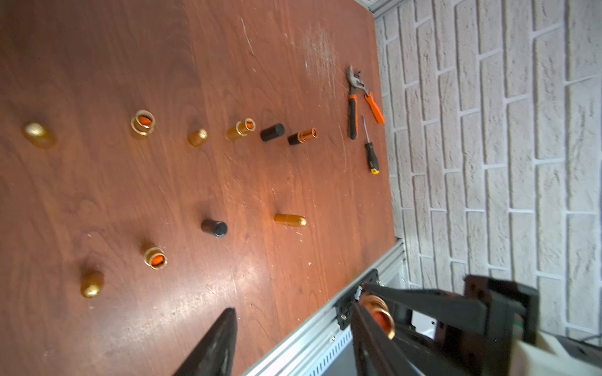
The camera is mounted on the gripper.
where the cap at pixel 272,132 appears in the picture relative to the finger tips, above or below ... above
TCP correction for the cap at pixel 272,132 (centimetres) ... left by 4, up by 1
